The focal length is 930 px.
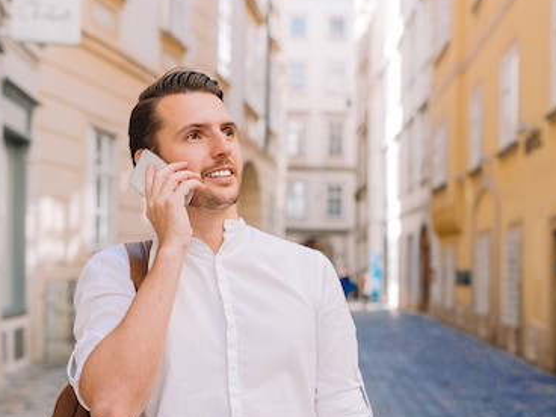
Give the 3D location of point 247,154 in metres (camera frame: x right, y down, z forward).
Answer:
(-0.73, -1.27, 22.23)

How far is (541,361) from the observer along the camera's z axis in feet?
40.6

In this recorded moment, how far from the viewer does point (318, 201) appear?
2102 inches

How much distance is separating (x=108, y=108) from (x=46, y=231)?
2.31 m

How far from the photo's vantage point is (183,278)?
5.76 feet

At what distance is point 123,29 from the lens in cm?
1373

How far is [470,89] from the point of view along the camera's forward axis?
19.2 m

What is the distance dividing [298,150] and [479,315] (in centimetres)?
3714

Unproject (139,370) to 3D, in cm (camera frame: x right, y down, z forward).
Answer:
(-23, 27, 157)

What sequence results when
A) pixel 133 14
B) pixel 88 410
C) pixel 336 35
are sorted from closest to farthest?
pixel 88 410 → pixel 133 14 → pixel 336 35

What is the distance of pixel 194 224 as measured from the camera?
1.81m

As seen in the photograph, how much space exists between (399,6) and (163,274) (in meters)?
30.9

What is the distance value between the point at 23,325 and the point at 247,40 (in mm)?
12808

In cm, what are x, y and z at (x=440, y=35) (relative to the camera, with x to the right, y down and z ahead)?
(397, -423, 2277)

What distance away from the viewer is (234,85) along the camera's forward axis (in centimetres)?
2107

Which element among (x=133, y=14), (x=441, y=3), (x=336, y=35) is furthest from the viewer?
(x=336, y=35)

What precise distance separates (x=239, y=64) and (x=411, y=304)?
10.4 meters

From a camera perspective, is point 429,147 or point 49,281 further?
point 429,147

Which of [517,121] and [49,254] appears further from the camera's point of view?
[517,121]

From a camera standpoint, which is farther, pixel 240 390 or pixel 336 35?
pixel 336 35

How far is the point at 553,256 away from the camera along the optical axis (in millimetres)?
12156

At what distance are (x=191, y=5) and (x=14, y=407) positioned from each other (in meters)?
10.1

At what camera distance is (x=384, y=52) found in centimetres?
3539
